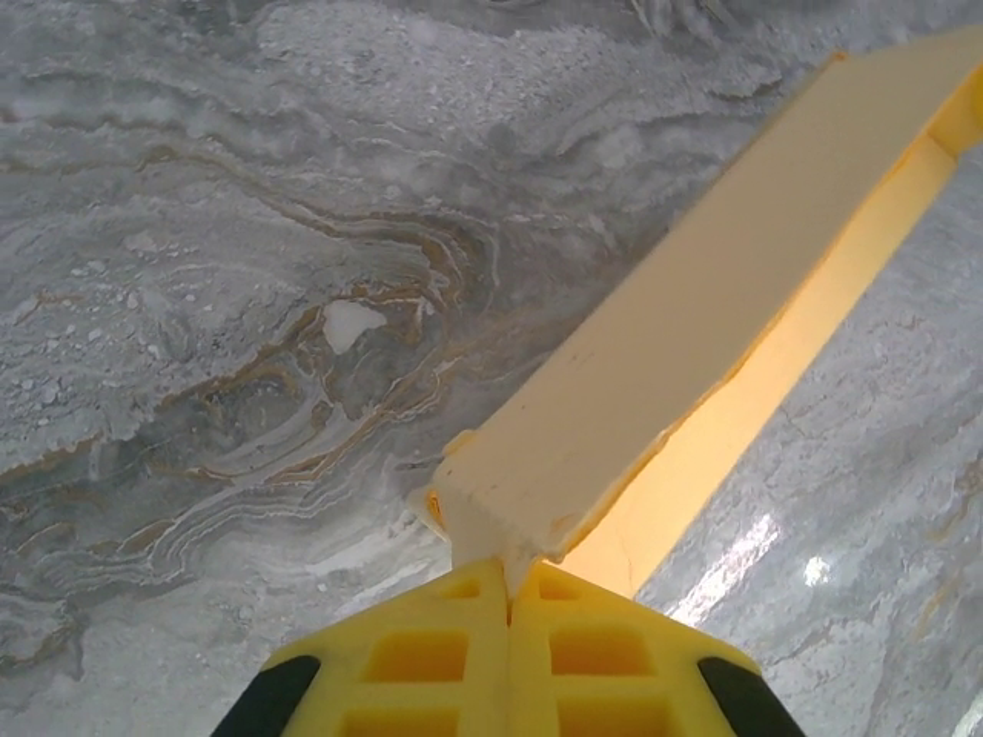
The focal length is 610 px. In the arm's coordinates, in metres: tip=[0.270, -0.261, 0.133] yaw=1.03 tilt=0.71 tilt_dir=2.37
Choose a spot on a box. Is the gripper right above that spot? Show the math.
Box: at (722, 294)
Going straight down, the gripper lands at: (442, 555)
Offset right in the picture ≈ 0.040 m
Offset up in the picture ≈ 0.052 m
Picture right, in the arm's axes = (cos(yaw), sin(yaw)) = (cos(1.03), sin(1.03)) = (0.515, 0.857)
Picture up, in the arm's axes = (-sin(yaw), cos(yaw)) = (-0.857, 0.515)
Move = offset right · picture right + offset up · picture up = 0.040 · (0.515, 0.857) + 0.052 · (-0.857, 0.515) = (-0.024, 0.061) m
New position = tip + move = (0.270, -0.261) + (-0.024, 0.061) = (0.246, -0.200) m
Distance to move = √((-0.024)² + 0.061²) = 0.066 m
Lined up (within 0.02 m)? 0.066 ≥ 0.02, so no
